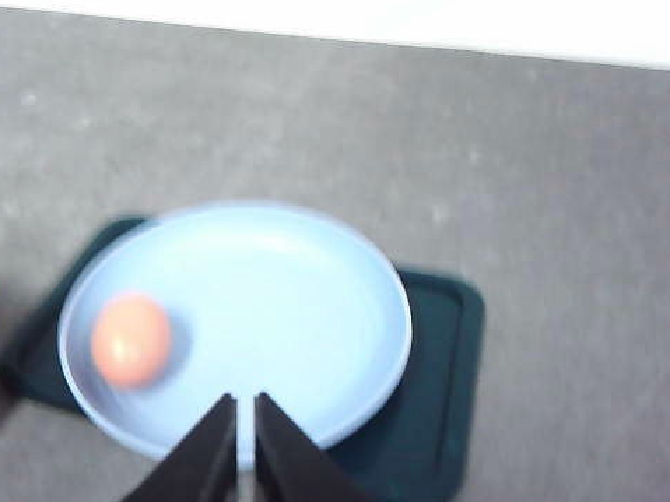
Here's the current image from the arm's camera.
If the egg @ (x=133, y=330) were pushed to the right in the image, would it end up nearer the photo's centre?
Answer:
yes
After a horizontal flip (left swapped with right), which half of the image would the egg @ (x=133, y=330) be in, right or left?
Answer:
right
